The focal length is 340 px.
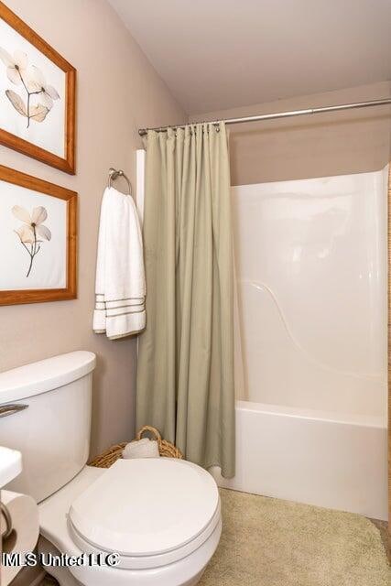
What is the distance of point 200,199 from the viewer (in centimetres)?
174

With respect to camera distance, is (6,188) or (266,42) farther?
(266,42)

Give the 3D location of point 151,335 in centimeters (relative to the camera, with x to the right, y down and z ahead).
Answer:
(-23, 22, 179)

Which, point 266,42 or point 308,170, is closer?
point 266,42

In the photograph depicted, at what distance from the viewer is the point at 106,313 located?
1515 mm

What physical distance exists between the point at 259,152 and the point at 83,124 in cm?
156

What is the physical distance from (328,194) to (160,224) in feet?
3.86

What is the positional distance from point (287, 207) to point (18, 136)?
1.71m

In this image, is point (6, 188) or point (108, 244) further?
point (108, 244)

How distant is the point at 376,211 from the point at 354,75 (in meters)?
0.91

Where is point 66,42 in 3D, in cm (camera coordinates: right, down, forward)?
(-51, -100, 137)

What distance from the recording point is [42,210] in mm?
1237

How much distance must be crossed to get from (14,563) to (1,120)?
1149mm

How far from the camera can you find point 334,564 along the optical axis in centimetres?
129

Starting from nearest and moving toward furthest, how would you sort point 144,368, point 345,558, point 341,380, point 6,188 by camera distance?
point 6,188 → point 345,558 → point 144,368 → point 341,380

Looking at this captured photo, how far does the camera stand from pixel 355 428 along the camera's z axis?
1515mm

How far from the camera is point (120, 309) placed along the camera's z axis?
1.56 metres

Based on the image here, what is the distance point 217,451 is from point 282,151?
2118 mm

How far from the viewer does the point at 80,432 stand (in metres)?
1.18

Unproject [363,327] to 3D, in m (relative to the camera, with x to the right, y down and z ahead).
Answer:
(1.07, 0.22, 2.19)

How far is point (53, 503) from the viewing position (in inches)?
41.4

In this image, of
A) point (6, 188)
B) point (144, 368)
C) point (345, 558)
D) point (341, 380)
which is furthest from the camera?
point (341, 380)

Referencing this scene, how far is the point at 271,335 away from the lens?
92.4 inches
